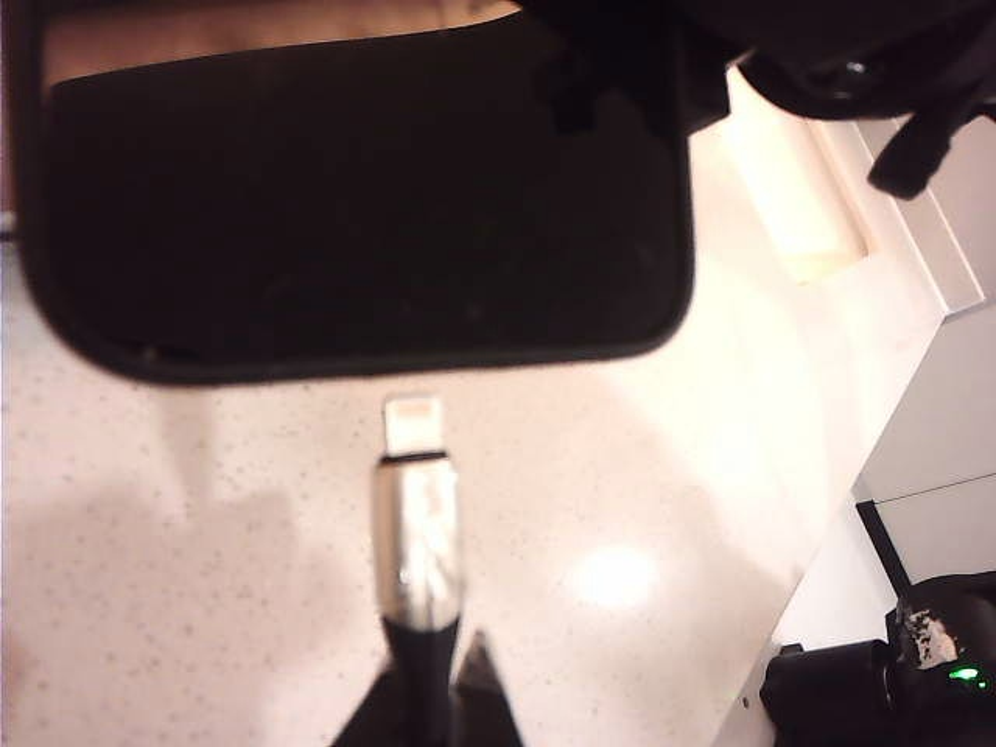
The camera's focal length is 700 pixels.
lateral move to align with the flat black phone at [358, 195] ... left 0.7 cm
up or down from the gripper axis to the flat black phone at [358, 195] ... up
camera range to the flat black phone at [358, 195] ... 7.6 cm
